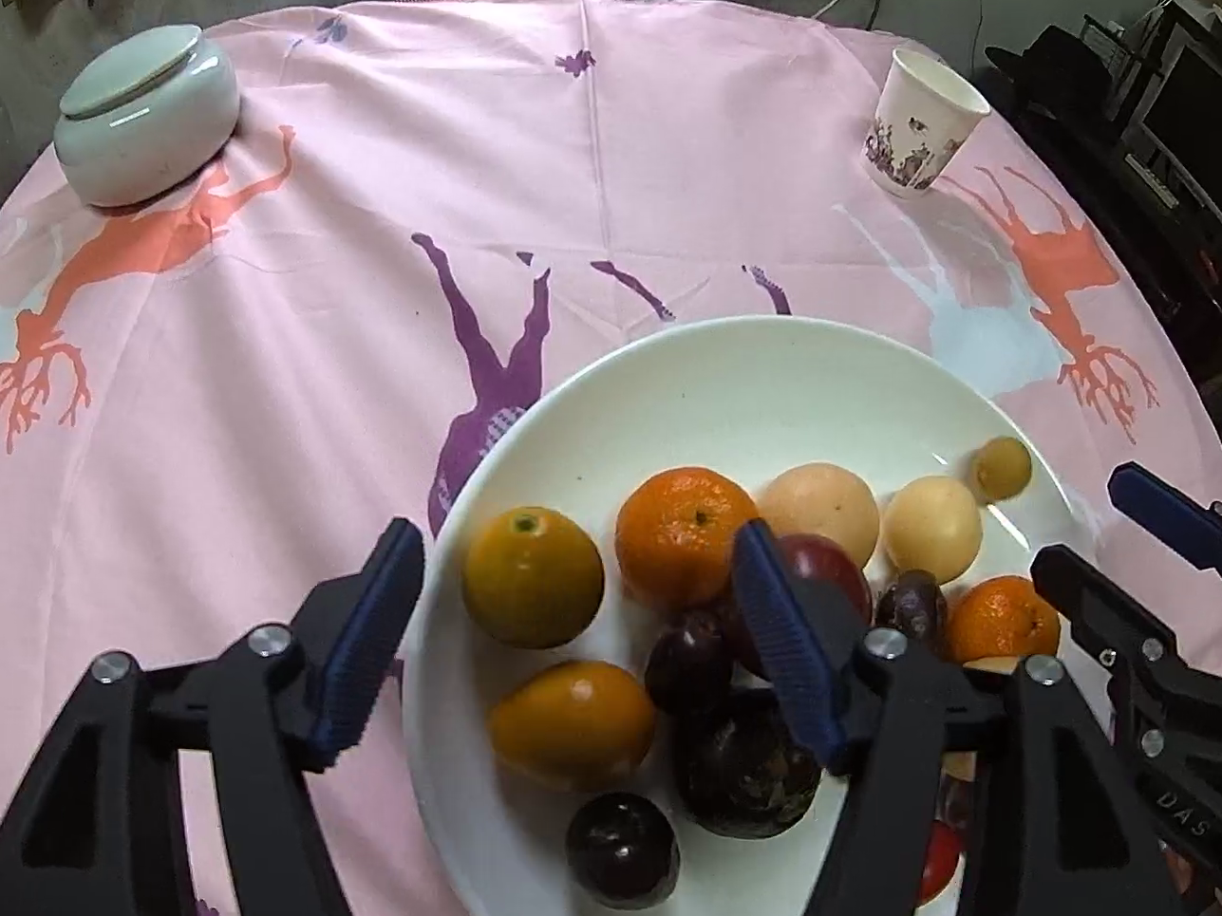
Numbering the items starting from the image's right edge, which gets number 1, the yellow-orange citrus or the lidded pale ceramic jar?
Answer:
the yellow-orange citrus
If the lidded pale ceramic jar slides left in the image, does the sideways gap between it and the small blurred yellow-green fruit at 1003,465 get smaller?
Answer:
no
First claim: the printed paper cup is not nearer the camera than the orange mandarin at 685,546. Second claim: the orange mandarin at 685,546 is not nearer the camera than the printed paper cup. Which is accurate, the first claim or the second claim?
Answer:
the first claim
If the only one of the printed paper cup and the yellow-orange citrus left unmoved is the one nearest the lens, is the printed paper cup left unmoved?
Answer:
no
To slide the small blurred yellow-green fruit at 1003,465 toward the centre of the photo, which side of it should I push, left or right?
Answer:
right
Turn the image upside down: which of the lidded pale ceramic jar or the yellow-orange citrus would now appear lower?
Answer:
the lidded pale ceramic jar
